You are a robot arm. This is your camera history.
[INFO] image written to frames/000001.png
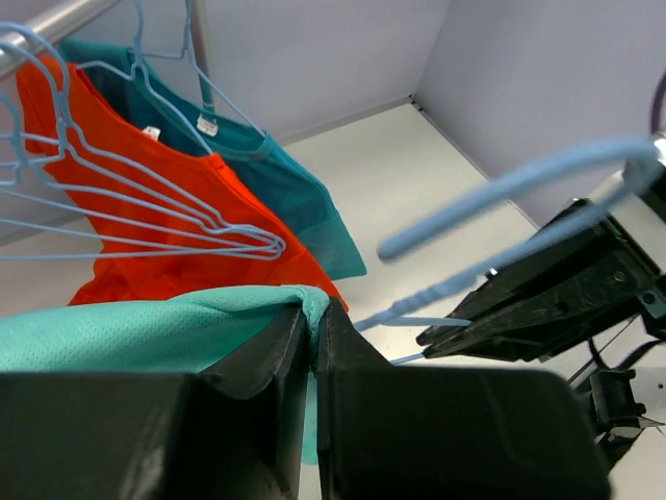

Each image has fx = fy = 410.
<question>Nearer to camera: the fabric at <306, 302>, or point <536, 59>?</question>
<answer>the fabric at <306, 302></answer>
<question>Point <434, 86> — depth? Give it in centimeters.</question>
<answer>roughly 102.4 cm</answer>
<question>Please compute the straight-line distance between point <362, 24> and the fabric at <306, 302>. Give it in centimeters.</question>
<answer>roughly 82.6 cm</answer>
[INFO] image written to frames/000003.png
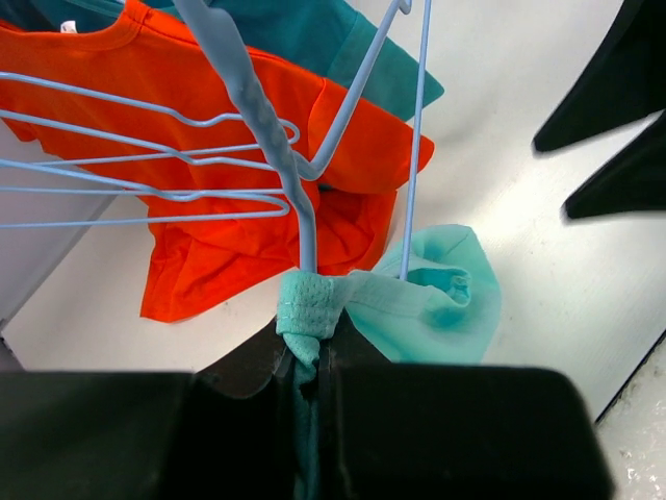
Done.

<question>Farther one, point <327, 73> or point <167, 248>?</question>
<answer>point <167, 248></answer>
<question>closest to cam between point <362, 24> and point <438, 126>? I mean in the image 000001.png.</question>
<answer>point <362, 24></answer>
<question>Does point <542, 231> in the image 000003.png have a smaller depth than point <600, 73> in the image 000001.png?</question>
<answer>yes</answer>
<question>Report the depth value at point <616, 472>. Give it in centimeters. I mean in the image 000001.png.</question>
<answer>roughly 63.7 cm</answer>
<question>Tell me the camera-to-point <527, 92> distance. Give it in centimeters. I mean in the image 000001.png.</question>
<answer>roughly 83.3 cm</answer>
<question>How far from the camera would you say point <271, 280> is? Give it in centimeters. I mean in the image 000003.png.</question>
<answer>roughly 55.6 cm</answer>
